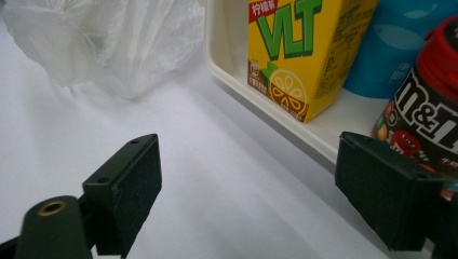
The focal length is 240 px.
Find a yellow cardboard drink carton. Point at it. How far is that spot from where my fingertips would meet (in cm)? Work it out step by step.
Where the fingertips would meet: at (247, 143), depth ~ 11.2 cm
Yellow cardboard drink carton: at (306, 32), depth ~ 13.1 cm
Ahead = object depth - fingertip depth = 13.1 - 11.2 = 1.9 cm
Right of the fingertips ~ 3.5 cm
Down from the fingertips ~ -6.1 cm
Straight-line distance = sqrt(ahead**2 + right**2 + down**2) = sqrt(1.9**2 + 3.5**2 + (-6.1)**2) = 7.3 cm
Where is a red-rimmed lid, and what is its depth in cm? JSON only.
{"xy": [438, 56], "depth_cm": 10.1}
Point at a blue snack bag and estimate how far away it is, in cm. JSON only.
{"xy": [406, 18], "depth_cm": 13.9}
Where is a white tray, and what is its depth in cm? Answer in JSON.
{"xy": [352, 116], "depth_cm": 17.6}
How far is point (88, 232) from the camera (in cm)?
6.0
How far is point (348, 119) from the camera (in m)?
0.174
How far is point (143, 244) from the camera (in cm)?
12.7
